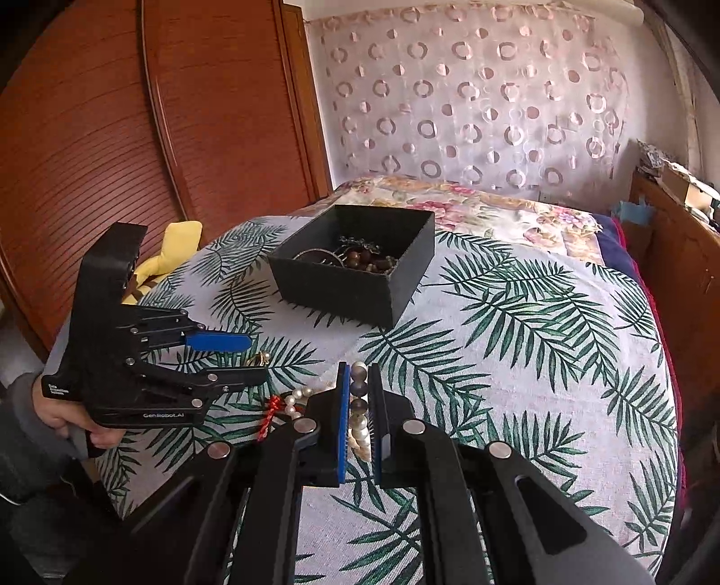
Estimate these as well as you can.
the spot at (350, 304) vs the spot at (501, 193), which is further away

The spot at (501, 193)

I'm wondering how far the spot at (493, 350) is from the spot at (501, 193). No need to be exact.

Approx. 1996 mm

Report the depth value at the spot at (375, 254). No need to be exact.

Approx. 307 mm

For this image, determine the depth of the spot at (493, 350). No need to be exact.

Approx. 199 mm

